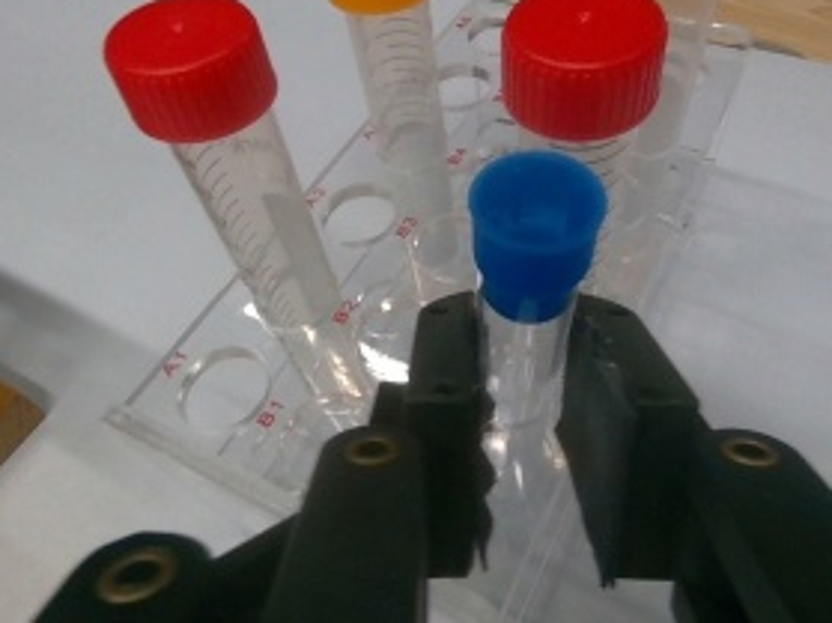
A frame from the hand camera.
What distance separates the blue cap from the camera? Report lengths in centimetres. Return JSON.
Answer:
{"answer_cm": 6.6}
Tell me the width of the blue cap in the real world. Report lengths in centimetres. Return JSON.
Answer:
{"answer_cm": 1.2}
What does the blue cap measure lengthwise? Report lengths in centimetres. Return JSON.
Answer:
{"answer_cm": 1.9}
